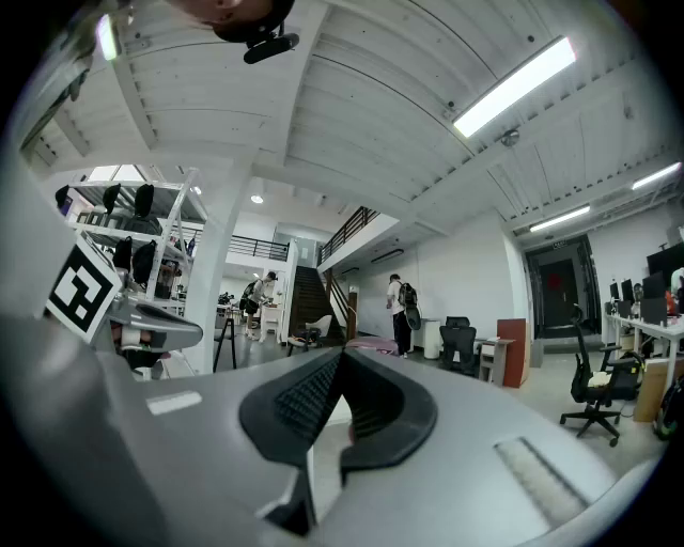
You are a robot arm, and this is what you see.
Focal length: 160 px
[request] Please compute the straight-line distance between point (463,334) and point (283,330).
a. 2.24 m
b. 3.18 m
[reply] b. 3.18 m
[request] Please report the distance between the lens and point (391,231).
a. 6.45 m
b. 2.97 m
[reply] b. 2.97 m
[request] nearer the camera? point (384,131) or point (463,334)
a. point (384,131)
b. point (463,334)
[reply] a. point (384,131)
